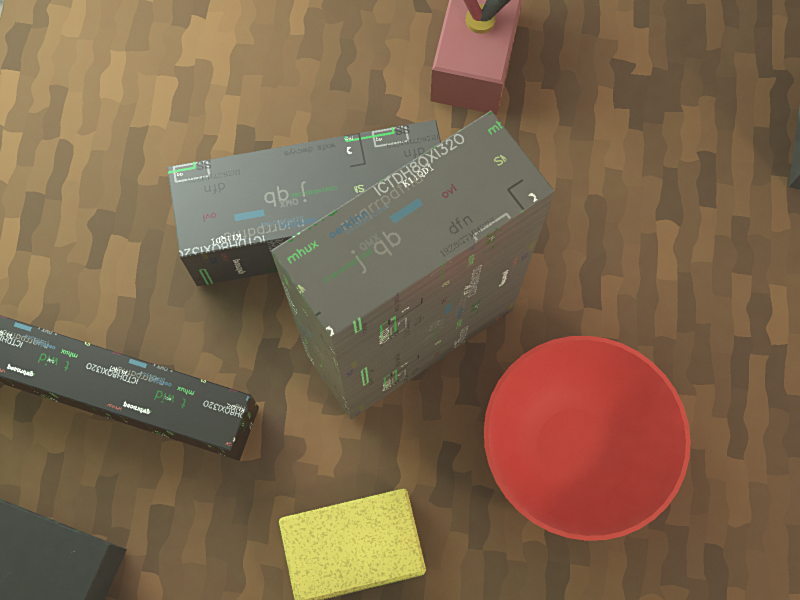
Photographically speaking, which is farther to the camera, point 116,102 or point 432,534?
point 116,102

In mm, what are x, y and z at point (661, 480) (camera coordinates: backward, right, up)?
(-727, 176, -121)

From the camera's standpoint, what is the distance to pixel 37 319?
79.3 centimetres

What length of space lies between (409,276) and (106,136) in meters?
0.38

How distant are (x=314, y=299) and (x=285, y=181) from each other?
0.700 ft

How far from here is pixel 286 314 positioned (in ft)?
2.60

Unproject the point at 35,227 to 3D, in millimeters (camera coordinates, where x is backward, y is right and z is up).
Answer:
(-814, -274, 55)

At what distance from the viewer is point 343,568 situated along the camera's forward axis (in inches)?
28.16

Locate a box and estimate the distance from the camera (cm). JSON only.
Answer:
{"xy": [415, 262], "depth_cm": 56.5}

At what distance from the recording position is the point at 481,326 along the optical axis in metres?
0.77

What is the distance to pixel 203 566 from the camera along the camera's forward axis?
741mm

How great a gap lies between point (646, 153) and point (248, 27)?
0.33 m

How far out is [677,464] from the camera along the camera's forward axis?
718 millimetres

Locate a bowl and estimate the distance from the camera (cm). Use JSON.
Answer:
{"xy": [587, 438], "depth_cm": 76.3}

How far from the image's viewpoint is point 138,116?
2.757 feet

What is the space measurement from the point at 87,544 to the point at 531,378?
12.46 inches

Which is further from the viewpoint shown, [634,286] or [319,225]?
[634,286]

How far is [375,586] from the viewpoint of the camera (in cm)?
72.7

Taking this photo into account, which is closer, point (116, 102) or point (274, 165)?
point (274, 165)
